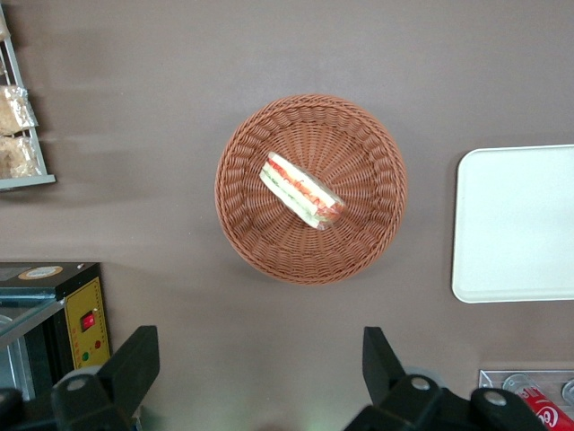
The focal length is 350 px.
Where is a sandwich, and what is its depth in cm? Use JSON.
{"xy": [301, 189], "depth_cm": 48.5}
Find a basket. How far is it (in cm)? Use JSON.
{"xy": [256, 247], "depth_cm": 57.4}
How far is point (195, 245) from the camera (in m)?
0.615
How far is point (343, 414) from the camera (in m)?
0.675
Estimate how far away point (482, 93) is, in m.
0.544
